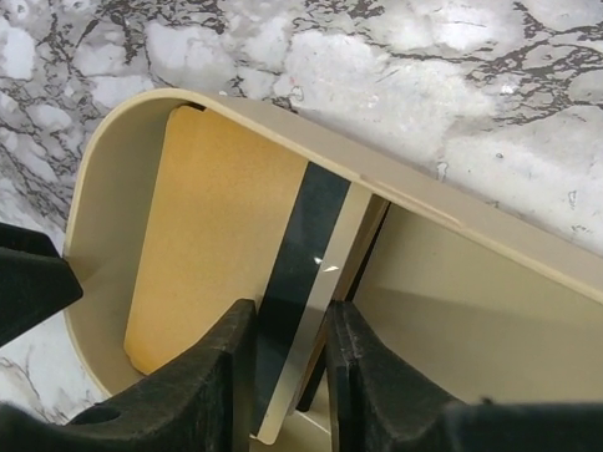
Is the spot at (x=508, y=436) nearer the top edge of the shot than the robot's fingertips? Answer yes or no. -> no
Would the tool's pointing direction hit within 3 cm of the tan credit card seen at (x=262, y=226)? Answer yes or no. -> yes
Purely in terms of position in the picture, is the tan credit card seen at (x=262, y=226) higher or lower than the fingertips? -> higher
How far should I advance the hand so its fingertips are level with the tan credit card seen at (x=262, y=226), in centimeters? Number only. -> 1.6
